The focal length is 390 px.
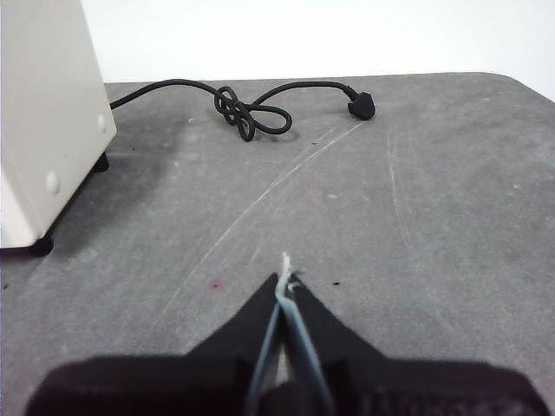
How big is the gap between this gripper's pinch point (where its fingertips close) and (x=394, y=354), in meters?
0.138

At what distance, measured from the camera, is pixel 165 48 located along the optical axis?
67.8 centimetres

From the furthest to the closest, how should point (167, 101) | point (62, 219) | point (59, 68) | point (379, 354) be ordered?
point (167, 101)
point (62, 219)
point (59, 68)
point (379, 354)

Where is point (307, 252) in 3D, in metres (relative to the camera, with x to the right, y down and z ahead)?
(0.019, 0.037, 0.316)

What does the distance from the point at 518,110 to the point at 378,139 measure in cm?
23.0

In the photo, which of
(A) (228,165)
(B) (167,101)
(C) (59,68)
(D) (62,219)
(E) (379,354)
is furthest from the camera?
(B) (167,101)

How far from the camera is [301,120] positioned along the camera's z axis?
0.548 meters

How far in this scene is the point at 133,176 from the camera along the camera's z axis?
1.390ft

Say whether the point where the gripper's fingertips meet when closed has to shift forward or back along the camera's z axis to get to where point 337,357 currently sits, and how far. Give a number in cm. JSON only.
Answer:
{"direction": "back", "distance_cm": 5.6}

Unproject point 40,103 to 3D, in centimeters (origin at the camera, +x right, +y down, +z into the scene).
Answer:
(-18.2, -7.7, 29.3)

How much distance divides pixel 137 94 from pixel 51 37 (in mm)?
166

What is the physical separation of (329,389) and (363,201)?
31.7 cm

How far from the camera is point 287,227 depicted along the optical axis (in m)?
0.344

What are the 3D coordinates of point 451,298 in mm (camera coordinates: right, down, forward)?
(115, 64, 272)

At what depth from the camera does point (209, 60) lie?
2.263 feet

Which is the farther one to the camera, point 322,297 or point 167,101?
point 167,101

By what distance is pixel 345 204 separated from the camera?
370 millimetres

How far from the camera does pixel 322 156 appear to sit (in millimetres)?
455

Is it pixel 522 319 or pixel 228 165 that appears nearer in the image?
pixel 522 319

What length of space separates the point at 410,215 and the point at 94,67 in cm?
33.7

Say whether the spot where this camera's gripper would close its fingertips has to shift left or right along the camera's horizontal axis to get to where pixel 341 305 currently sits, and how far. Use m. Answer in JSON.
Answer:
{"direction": "right", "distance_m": 0.039}

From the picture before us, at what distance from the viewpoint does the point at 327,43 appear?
2.207ft

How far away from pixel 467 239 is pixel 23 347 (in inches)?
12.99

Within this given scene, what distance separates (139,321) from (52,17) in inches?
9.81

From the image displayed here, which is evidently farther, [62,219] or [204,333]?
[62,219]

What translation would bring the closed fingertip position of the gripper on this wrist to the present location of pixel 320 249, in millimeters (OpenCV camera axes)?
(29, 9, 185)

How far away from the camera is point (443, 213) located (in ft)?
1.165
